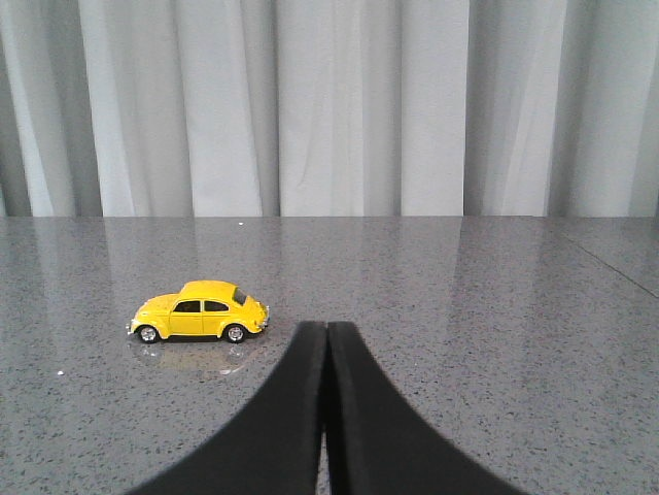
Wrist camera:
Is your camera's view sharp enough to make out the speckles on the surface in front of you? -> Yes, they're clearly visible
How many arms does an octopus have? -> Eight
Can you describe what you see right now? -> A small yellow toy car sits on a speckled grey countertop in front of pale curtains, with a dark pointed shape, perhaps part of my gripper, at the bottom.
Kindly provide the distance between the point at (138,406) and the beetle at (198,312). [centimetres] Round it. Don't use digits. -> nine centimetres
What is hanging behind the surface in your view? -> Pale grey-white curtains
